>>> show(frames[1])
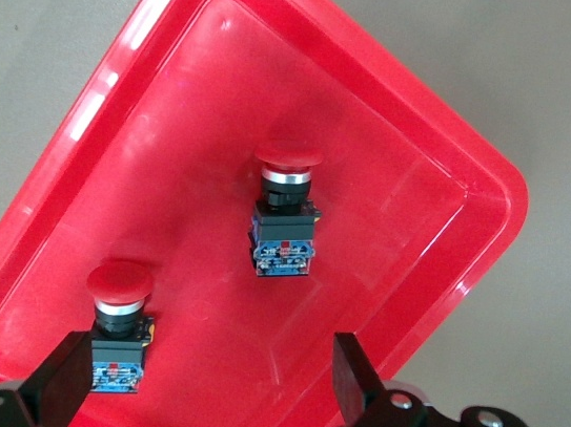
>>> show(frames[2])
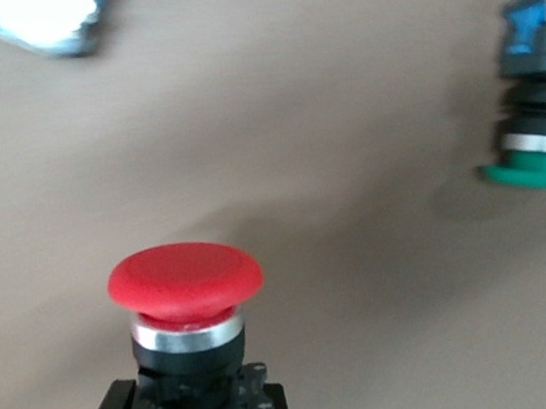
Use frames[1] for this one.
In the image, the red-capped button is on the left.
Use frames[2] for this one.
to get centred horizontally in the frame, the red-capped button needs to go right.
